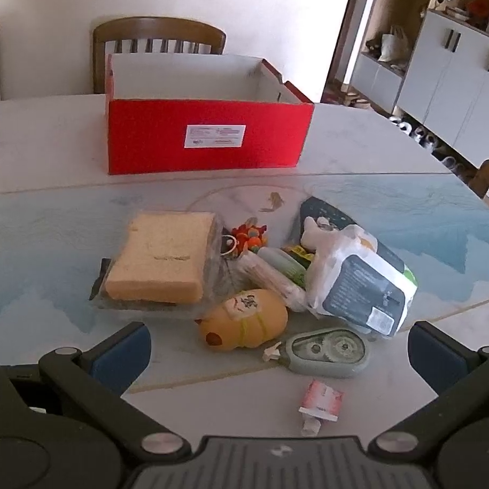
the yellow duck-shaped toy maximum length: 0.076 m
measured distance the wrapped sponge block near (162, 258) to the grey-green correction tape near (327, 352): 0.163 m
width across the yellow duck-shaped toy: 0.048 m
